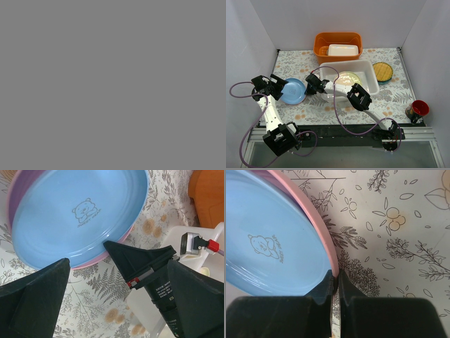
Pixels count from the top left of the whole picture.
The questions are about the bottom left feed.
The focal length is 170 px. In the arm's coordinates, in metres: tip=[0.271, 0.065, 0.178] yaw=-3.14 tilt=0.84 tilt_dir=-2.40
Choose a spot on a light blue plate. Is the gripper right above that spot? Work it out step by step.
Light blue plate: at (78, 210)
Where the gripper would land: (63, 231)
Offset right in the picture: about 0.020 m
Offset up in the picture: about 0.029 m
Picture right, in the arm's axes = (cos(yaw), sin(yaw)) = (cos(-3.14), sin(-3.14)) = (-1.000, -0.002)
Picture up, in the arm's axes = (-sin(yaw), cos(yaw)) = (0.002, -1.000)
Move = offset right * picture right + offset up * picture up = 0.020 * (-1.000, -0.002) + 0.029 * (0.002, -1.000) = (-0.020, -0.029) m
Target = tip + move = (0.271, 0.065) + (-0.020, -0.029) = (0.251, 0.036) m
Distance to move = sqrt((-0.020)^2 + (-0.029)^2) = 0.035 m
Lined up (within 0.02 m)? 0.035 >= 0.02, so no
